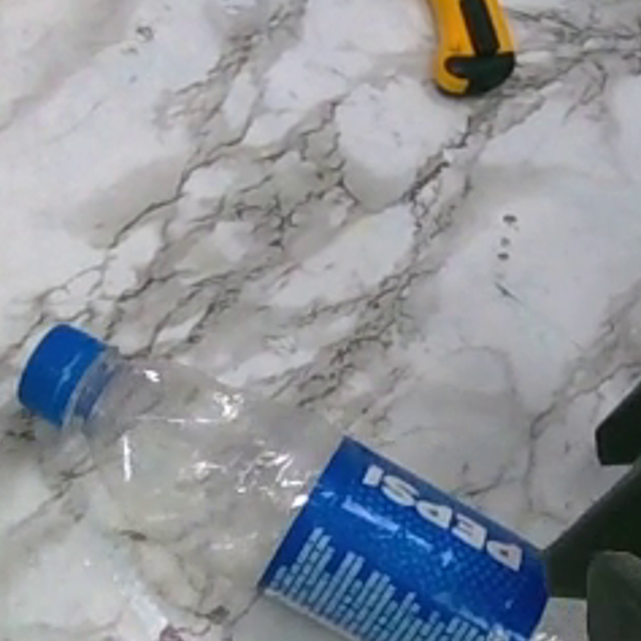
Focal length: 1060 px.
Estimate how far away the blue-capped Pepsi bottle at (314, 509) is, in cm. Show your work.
True size ≈ 5.3 cm
Edges: (272, 596), (350, 438)
Apparent size = √((350 - 272)² + (596 - 438)²) = 176 px
Distance from the camera = focal length · true size / apparent size = 1060 · 5.3 / 176 = 31.9 cm
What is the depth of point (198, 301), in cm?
38.6
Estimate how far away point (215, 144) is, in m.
0.41
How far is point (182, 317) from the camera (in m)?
0.38
